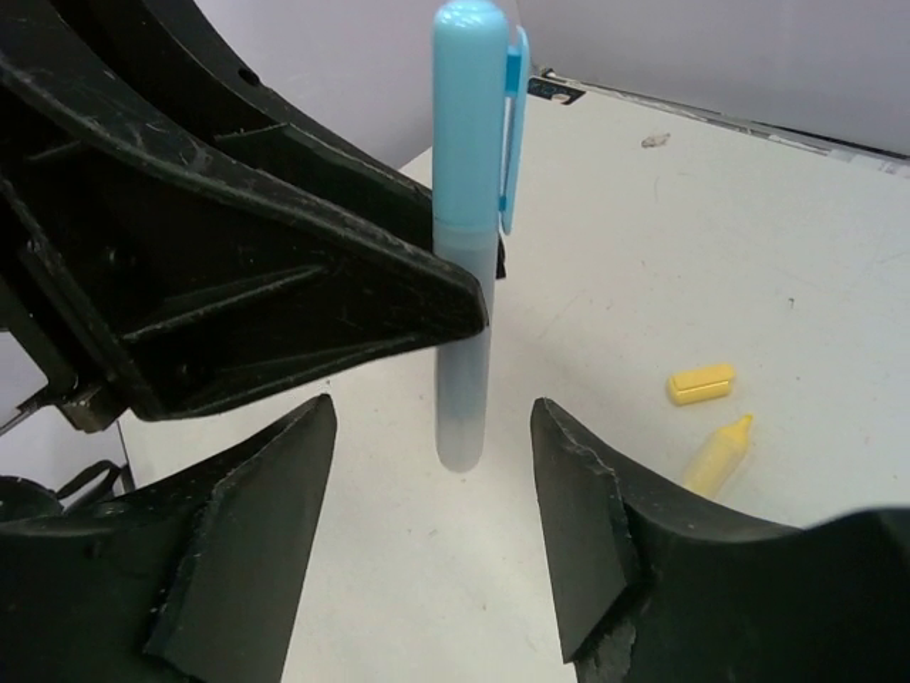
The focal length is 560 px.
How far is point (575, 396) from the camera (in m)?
0.444
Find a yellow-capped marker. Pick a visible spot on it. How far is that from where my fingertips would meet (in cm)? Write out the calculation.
Where the fingertips would meet: at (431, 411), depth ≈ 14.9 cm
Yellow-capped marker: at (708, 383), depth ≈ 39.6 cm
Forward = object depth - fingertip depth = 39.6 - 14.9 = 24.7 cm
Right of the fingertips ≈ 18.7 cm
Down from the fingertips ≈ 0.8 cm
Straight-line distance = √(forward² + right² + down²) = √(24.7² + 18.7² + 0.8²) = 31.0 cm
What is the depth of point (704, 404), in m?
0.404
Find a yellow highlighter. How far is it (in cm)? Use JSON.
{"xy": [721, 454], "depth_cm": 36.6}
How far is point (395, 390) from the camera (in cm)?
51.0
